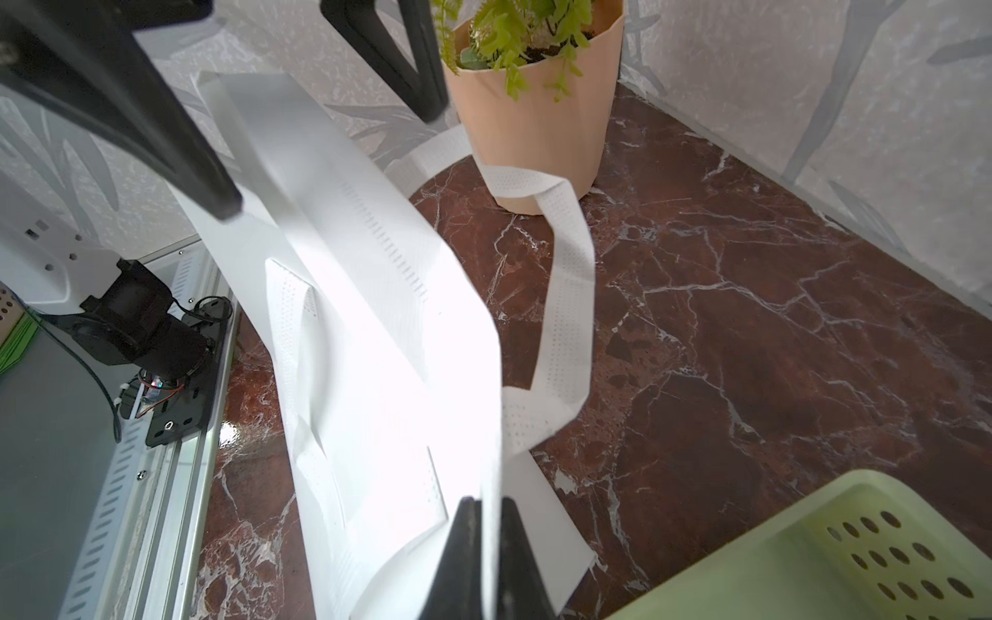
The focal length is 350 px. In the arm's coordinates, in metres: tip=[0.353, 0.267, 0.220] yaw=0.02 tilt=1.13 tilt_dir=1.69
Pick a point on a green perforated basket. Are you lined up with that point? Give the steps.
Green perforated basket: pixel (859, 554)
Where the gripper would land if lowered straight down: (487, 511)
Error right in the picture ≈ 0.186 m
Error up in the picture ≈ 0.004 m
Picture right, in the arm's axes = (cos(yaw), sin(yaw)) = (cos(0.02), sin(0.02)) = (1.000, 0.020)
Picture up, in the arm's axes = (-sin(yaw), cos(yaw)) = (-0.020, 1.000)
Move = error right · picture right + error up · picture up = 0.186 · (1.000, 0.020) + 0.004 · (-0.020, 1.000) = (0.186, 0.008) m
Goal = tip + move = (0.353, 0.267) + (0.186, 0.008) = (0.539, 0.275) m
Length of the move = √(0.186² + 0.008²) = 0.186 m
Lined up (within 0.02 m)? 0.186 ≥ 0.02, so no
